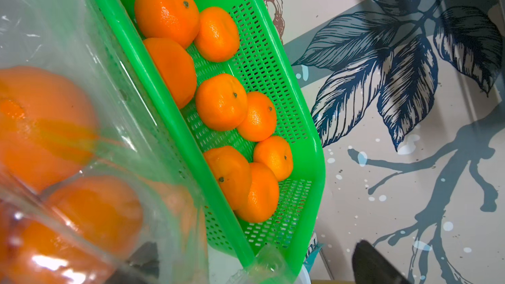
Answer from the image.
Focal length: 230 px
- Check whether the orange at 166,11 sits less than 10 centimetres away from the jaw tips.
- No.
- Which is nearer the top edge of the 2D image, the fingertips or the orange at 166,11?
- The orange at 166,11.
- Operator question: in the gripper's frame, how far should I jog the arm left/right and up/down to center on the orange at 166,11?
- Left 10.1 centimetres, up 7.8 centimetres.
